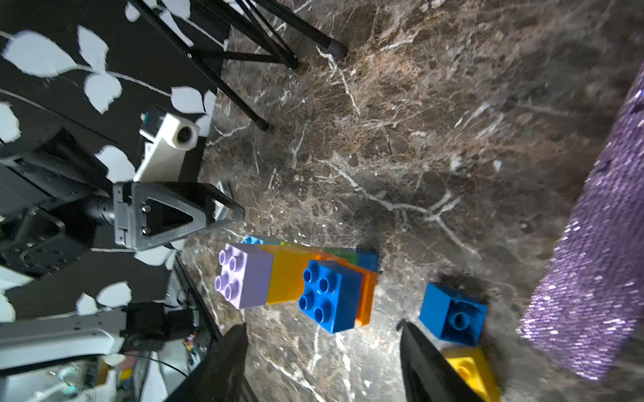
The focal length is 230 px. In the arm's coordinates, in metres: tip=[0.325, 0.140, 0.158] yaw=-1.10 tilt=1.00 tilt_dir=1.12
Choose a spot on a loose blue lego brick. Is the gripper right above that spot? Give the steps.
Loose blue lego brick: pixel (453, 317)
Where the gripper would land: (427, 306)
Offset right in the picture ≈ 0.019 m
Offset up in the picture ≈ -0.005 m
Picture right, in the arm's axes = (cos(yaw), sin(yaw)) = (cos(-1.10), sin(-1.10)) = (0.454, -0.891)
Picture up, in the arm's axes = (-sin(yaw), cos(yaw)) = (0.891, 0.454)
Move = offset right × picture right + offset up × picture up = 0.019 × (0.454, -0.891) + (-0.005) × (0.891, 0.454) = (0.004, -0.019) m
Goal = tip + move = (0.325, 0.140) + (0.004, -0.019) = (0.329, 0.121) m
Length of the move = √(0.004² + (-0.019)²) = 0.019 m
Lined up (within 0.02 m)? 0.019 < 0.02, so yes
